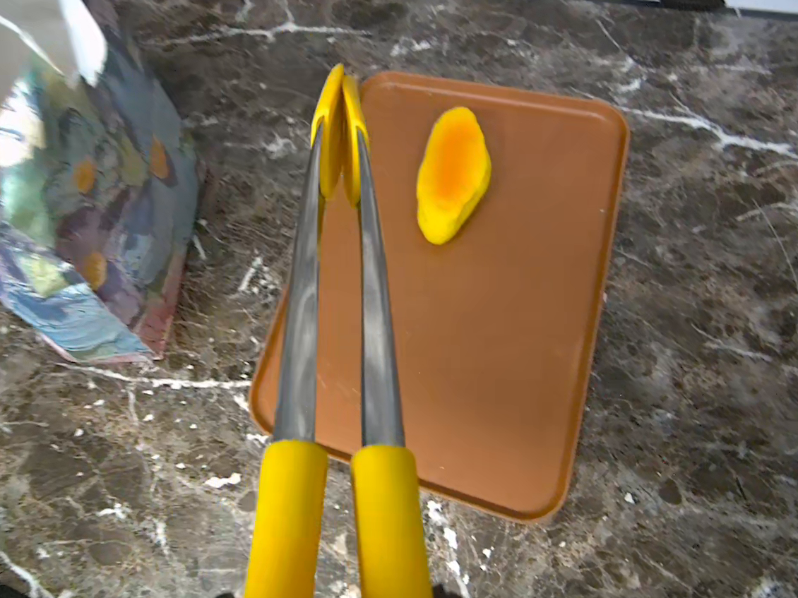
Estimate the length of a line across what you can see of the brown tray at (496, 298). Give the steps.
Actual span ≈ 38.1 cm
Edge pixels: (439, 493), (499, 87)
Span in the image = √((499 − 439)² + (493 − 87)²) = 410 px
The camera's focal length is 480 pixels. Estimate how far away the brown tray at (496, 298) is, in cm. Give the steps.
Depth = focal length × actual span ÷ span in the image = 480 × 38.1 ÷ 410 = 44.6 cm
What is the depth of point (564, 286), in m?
0.419
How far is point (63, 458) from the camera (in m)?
0.442
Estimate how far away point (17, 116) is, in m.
0.225
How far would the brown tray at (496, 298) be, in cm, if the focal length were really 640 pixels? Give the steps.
Depth = focal length × actual span ÷ span in the image = 640 × 38.1 ÷ 410 = 59.5 cm
